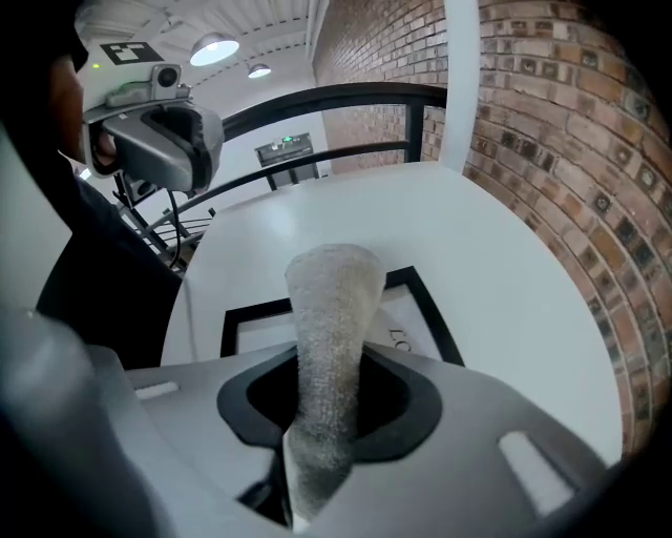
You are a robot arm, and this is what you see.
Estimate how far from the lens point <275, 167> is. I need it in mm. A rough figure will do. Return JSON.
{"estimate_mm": 544}
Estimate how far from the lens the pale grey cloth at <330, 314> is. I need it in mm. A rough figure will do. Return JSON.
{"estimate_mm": 82}
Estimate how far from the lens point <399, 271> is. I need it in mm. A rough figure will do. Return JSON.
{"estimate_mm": 154}
